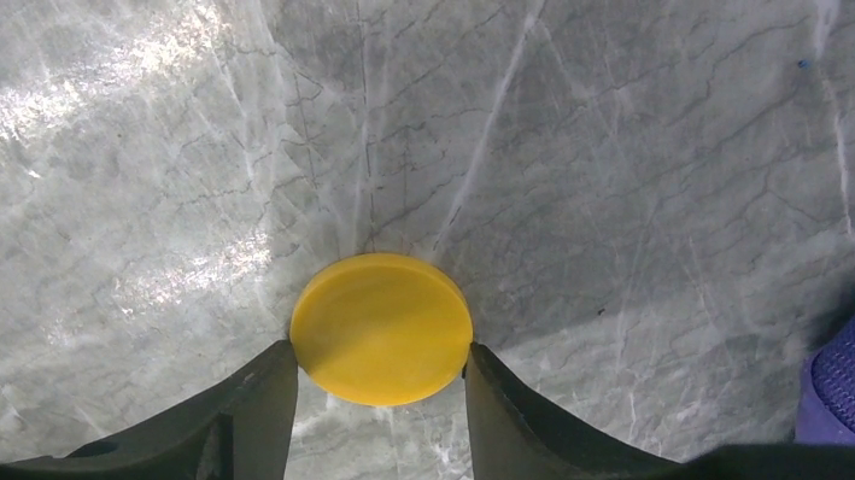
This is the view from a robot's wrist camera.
For the yellow disc, the width is 0.049m.
The estimated depth of the yellow disc from the camera is 0.139m.
